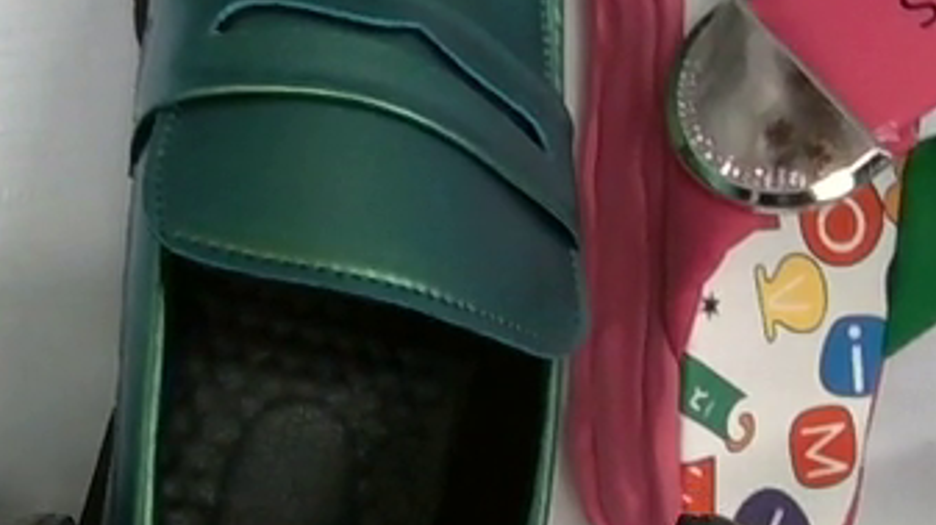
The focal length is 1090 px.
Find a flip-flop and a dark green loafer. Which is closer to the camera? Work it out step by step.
Flip-flop: pixel (751, 143), depth ≈ 23.6 cm
Dark green loafer: pixel (356, 273), depth ≈ 17.2 cm
Depths: 17.2 < 23.6
Closer to the camera: dark green loafer
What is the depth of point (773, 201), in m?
0.234
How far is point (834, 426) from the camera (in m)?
0.288
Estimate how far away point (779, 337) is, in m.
0.279
